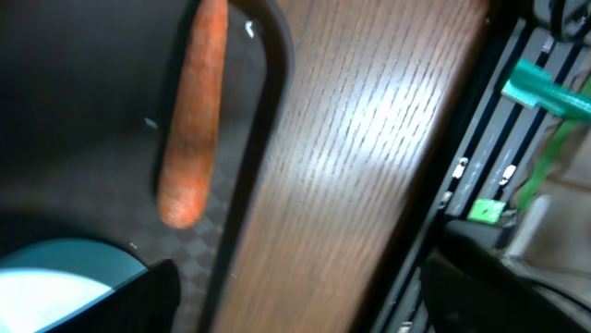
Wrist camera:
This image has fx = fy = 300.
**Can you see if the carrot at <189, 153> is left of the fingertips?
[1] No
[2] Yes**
[2] Yes

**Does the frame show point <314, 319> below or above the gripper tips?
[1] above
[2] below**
[2] below

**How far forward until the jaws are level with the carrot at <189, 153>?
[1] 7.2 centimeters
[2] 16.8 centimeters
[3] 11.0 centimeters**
[1] 7.2 centimeters

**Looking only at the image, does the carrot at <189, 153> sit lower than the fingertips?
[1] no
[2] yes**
[1] no

